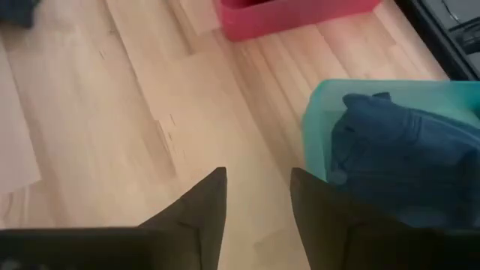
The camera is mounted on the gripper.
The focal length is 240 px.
[INFO] lateral correction for the cloth at <406, 162>: Right
[INFO] TCP to the red bin at <252, 18> along tool axis: 23.0 centimetres
[INFO] fingertip approach distance the teal bin at <448, 98>: 18.9 centimetres
[INFO] the teal bin at <448, 98> left-right relation to gripper: Right
[INFO] TCP to the cloth at <406, 162> along tool axis: 10.8 centimetres
